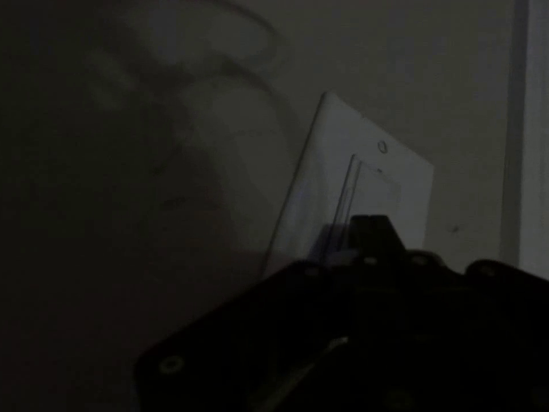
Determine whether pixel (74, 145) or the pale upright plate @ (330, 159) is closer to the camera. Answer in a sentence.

Out of pixel (74, 145) and the pale upright plate @ (330, 159), closest to the camera is pixel (74, 145).

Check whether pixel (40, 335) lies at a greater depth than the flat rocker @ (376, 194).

no

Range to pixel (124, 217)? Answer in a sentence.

From where the picture was taken, pixel (124, 217) is about 6.4 in away.

